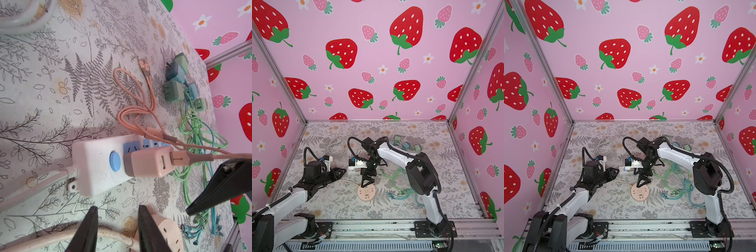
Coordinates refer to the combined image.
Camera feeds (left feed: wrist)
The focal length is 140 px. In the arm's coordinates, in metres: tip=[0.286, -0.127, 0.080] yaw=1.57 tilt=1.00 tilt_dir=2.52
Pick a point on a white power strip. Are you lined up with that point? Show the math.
White power strip: pixel (96, 161)
Where the gripper would land if lowered vertically: (69, 201)
Gap right in the picture ≈ 0.009 m
Gap up in the picture ≈ 0.036 m
Picture right, in the arm's axes = (cos(yaw), sin(yaw)) = (cos(1.57), sin(1.57)) = (0.001, 1.000)
Picture up, in the arm's axes = (-sin(yaw), cos(yaw)) = (-1.000, 0.001)
Move = gap right * picture right + gap up * picture up = 0.009 * (0.001, 1.000) + 0.036 * (-1.000, 0.001) = (-0.036, 0.009) m
New position = tip + move = (0.286, -0.127) + (-0.036, 0.009) = (0.250, -0.118) m
Length of the move = sqrt((-0.036)^2 + 0.009^2) = 0.037 m
Lined up (within 0.02 m)? 0.037 >= 0.02, so no
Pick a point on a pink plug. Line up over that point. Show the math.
Pink plug: pixel (150, 161)
Where the gripper would land if lowered vertically: (69, 201)
Gap right in the picture ≈ 0.049 m
Gap up in the picture ≈ 0.036 m
Picture right, in the arm's axes = (cos(yaw), sin(yaw)) = (cos(1.57), sin(1.57)) = (0.001, 1.000)
Picture up, in the arm's axes = (-sin(yaw), cos(yaw)) = (-1.000, 0.001)
Move = gap right * picture right + gap up * picture up = 0.049 * (0.001, 1.000) + 0.036 * (-1.000, 0.001) = (-0.036, 0.049) m
New position = tip + move = (0.286, -0.127) + (-0.036, 0.049) = (0.250, -0.078) m
Length of the move = sqrt((-0.036)^2 + 0.049^2) = 0.061 m
Lined up before the move (within 0.02 m)? 0.061 >= 0.02, so no
